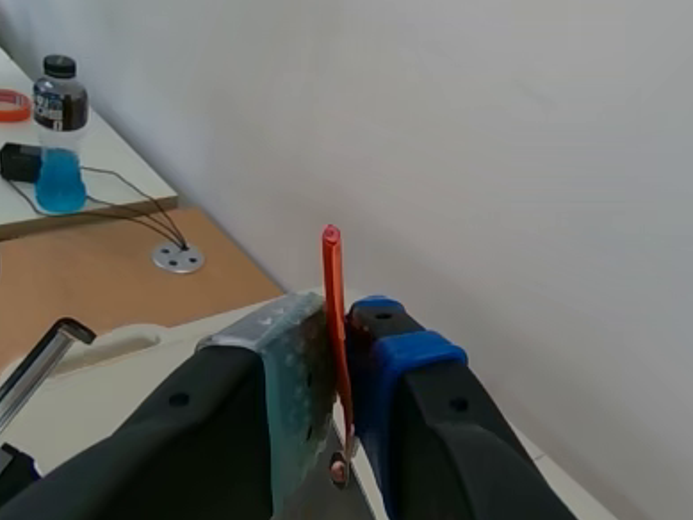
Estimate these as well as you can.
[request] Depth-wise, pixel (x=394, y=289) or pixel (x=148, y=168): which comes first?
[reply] Of pixel (x=394, y=289) and pixel (x=148, y=168), nearest the camera position is pixel (x=394, y=289).
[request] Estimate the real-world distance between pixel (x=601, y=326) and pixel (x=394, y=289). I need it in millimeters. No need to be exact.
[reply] The actual distance between pixel (x=601, y=326) and pixel (x=394, y=289) is close to 284 millimeters.
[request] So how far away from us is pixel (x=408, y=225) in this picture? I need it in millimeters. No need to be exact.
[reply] Pixel (x=408, y=225) is at a depth of 831 millimeters.
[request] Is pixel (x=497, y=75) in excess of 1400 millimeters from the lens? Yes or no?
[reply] no
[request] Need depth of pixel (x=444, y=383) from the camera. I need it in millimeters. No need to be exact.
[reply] Pixel (x=444, y=383) has a depth from the camera of 95 millimeters.
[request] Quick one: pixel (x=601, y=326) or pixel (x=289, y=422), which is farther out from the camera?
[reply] Of the two, pixel (x=289, y=422) and pixel (x=601, y=326), the farther is pixel (x=601, y=326).
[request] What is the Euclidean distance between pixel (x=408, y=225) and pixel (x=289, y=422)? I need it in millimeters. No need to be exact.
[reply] Straight-line distance, pixel (x=408, y=225) to pixel (x=289, y=422): 728 millimeters.
